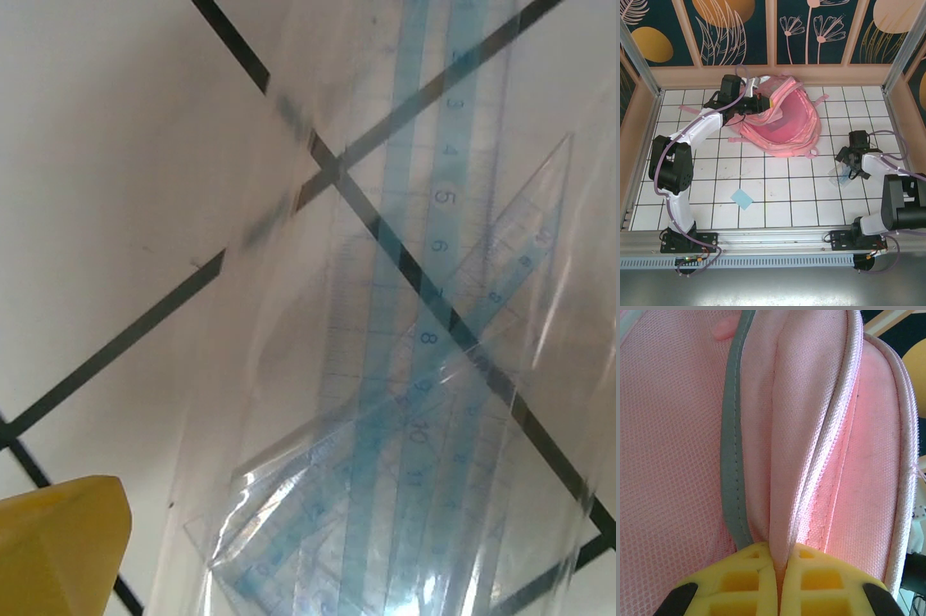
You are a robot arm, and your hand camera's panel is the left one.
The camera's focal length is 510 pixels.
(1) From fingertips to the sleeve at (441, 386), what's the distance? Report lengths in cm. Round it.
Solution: roughly 3 cm
